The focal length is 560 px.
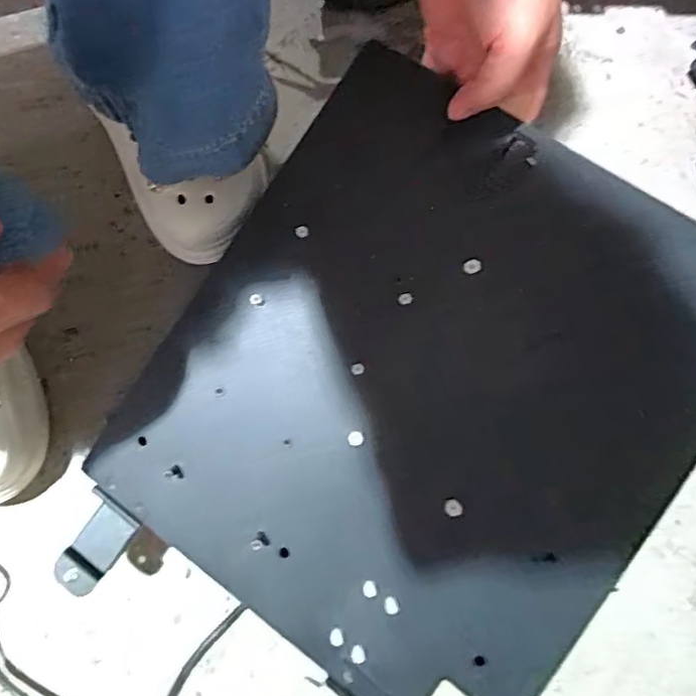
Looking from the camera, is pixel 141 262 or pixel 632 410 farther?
pixel 141 262

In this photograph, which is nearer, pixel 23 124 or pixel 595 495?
pixel 595 495

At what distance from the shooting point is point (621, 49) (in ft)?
1.90

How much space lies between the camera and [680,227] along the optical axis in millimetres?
342

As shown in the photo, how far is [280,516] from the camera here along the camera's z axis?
0.36 m

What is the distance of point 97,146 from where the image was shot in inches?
18.65

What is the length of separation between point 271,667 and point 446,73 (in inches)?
16.76

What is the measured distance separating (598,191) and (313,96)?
0.28 metres

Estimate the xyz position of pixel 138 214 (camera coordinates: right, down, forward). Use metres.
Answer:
(-0.185, -0.118, 0.465)

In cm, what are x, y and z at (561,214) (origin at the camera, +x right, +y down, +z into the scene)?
(12.3, -8.2, 34.6)

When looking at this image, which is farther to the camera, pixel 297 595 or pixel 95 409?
pixel 95 409

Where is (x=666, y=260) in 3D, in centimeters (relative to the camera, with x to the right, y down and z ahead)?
(17.7, -5.3, 34.5)

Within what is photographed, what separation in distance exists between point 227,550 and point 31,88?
44.2 cm

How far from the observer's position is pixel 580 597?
1.167 feet

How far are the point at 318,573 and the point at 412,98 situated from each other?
0.29 metres

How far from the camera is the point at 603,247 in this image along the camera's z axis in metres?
0.35

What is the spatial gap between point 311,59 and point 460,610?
0.47m

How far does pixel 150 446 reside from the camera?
0.36 metres

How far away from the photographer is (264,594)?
36.3 centimetres

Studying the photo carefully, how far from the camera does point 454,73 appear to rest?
343 mm

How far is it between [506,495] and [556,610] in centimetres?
6.5
